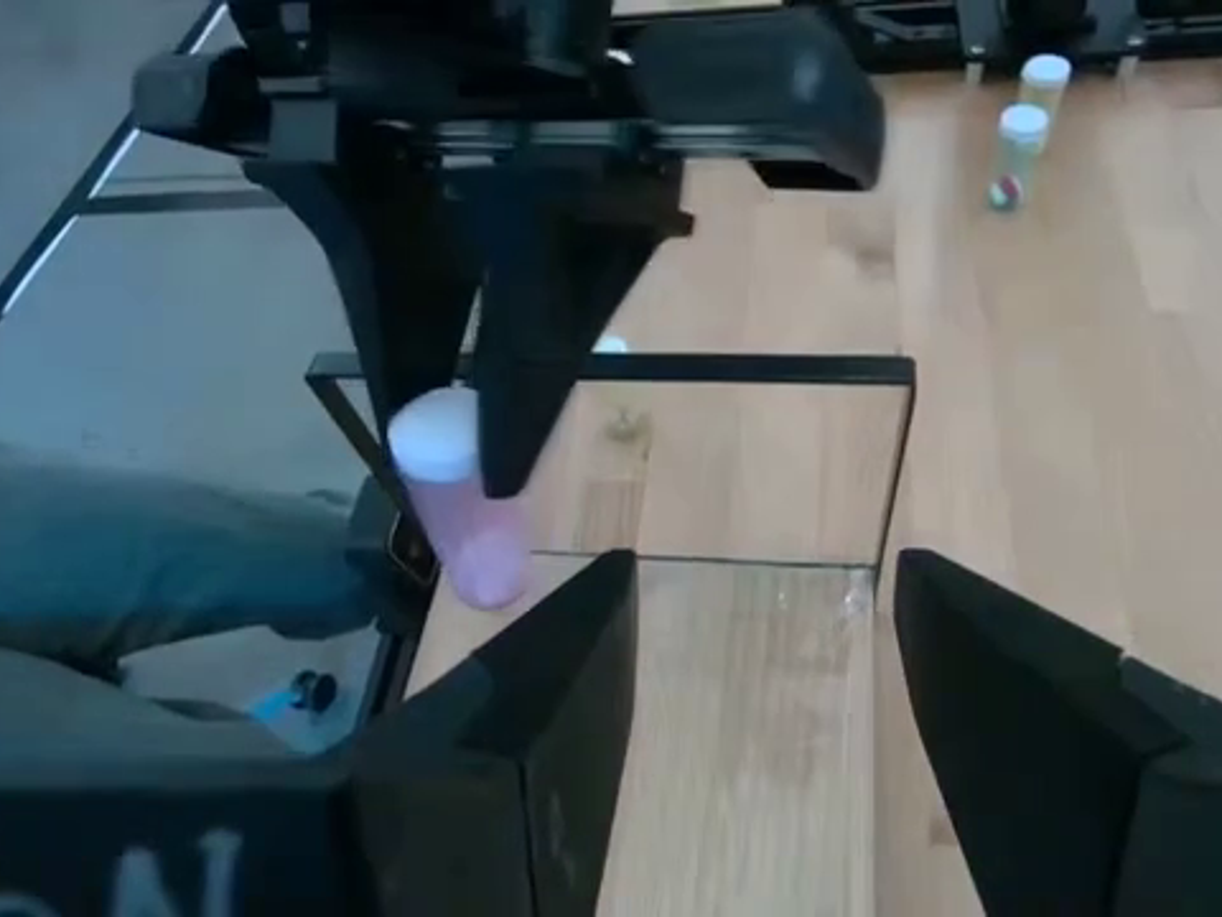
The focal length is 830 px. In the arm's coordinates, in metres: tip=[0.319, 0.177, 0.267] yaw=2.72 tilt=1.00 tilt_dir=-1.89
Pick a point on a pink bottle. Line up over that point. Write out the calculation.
Pink bottle: at (459, 505)
Where the gripper would land: (813, 886)
Error right in the picture ≈ -0.077 m
Error up in the picture ≈ 0.061 m
Picture right, in the arm's axes = (cos(yaw), sin(yaw)) = (cos(2.72), sin(2.72)) = (-0.912, 0.409)
Picture up, in the arm's axes = (-sin(yaw), cos(yaw)) = (-0.409, -0.912)
Move = error right × picture right + error up × picture up = -0.077 × (-0.912, 0.409) + 0.061 × (-0.409, -0.912) = (0.045, -0.087) m
Target = tip + move = (0.319, 0.177) + (0.045, -0.087) = (0.364, 0.090) m
Length of the move = √(0.045² + (-0.087)²) = 0.098 m
Lined up before moving (within 0.02 m)? 0.098 ≥ 0.02, so no
